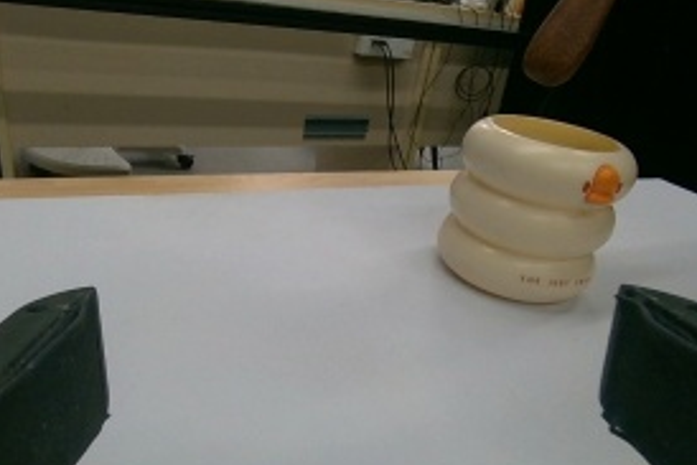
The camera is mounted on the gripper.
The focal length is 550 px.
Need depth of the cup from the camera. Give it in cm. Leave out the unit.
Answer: 31.9
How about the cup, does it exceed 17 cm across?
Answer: no
